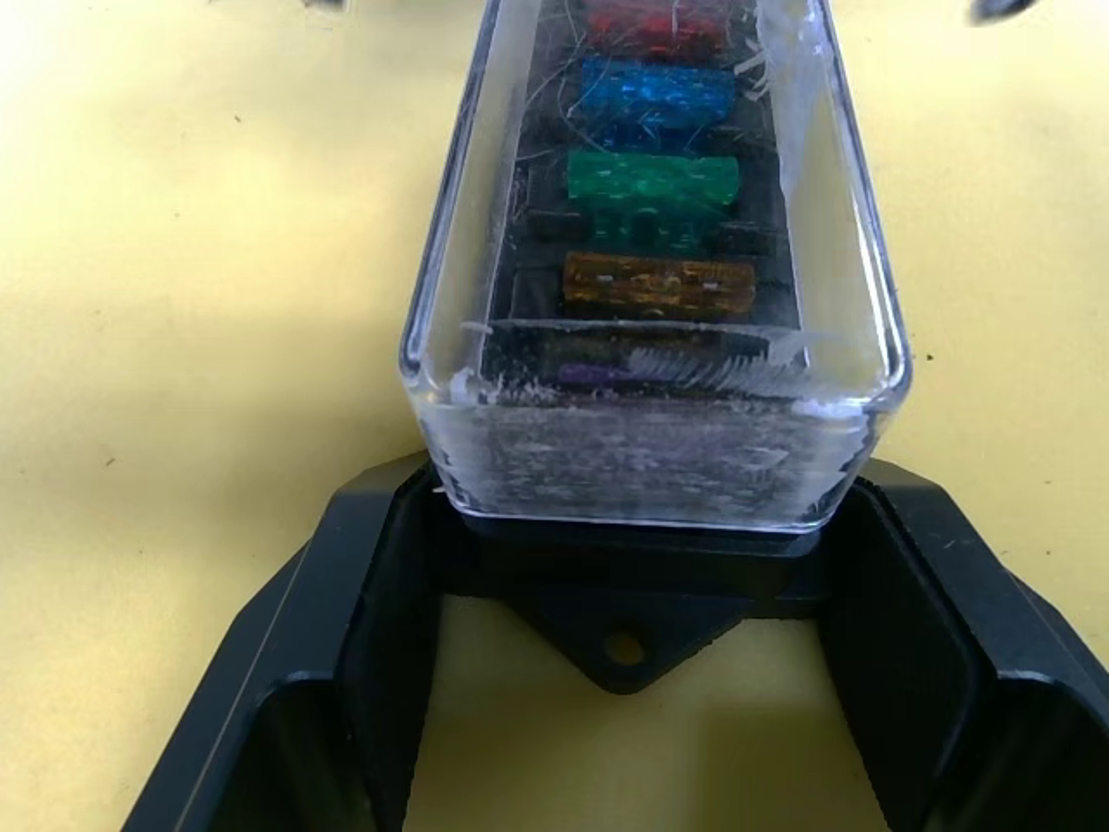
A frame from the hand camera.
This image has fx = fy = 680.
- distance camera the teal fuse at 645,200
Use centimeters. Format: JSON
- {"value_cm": 7.7}
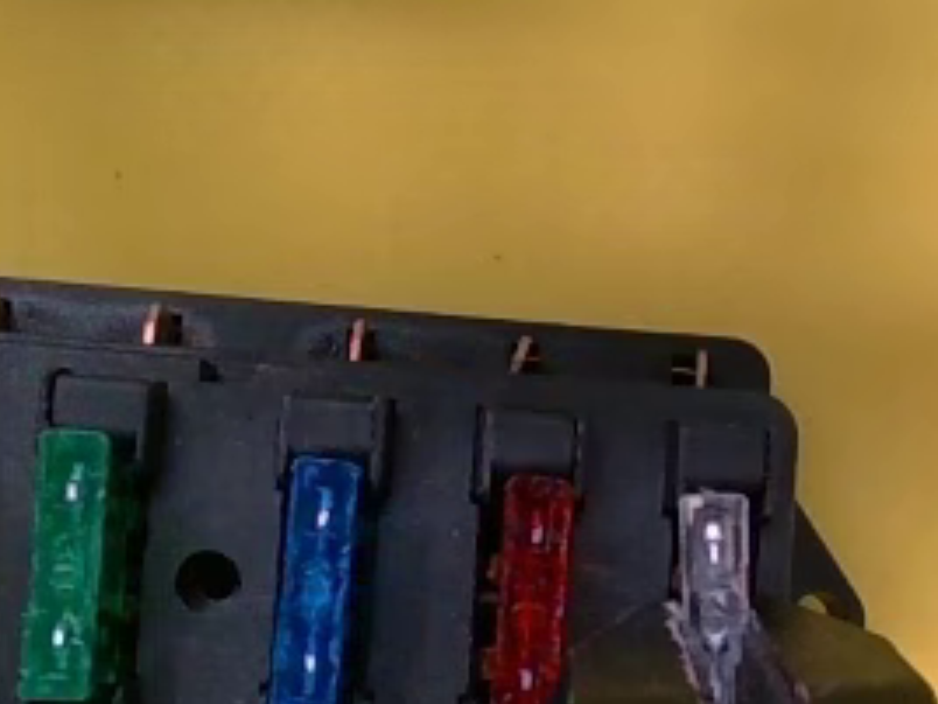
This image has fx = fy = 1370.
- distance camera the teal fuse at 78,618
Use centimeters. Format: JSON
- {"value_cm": 10.0}
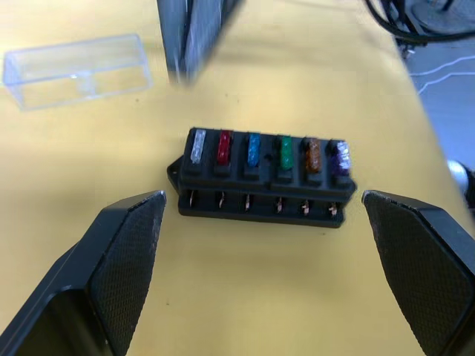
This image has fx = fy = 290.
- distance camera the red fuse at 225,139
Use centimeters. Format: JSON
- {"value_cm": 15.7}
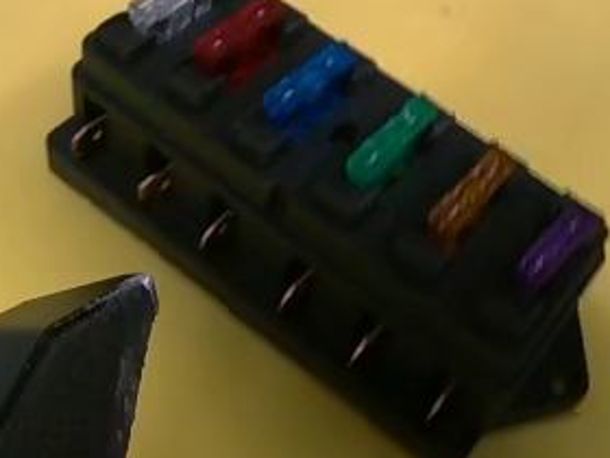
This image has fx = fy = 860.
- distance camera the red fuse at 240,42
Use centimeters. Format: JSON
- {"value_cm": 14.8}
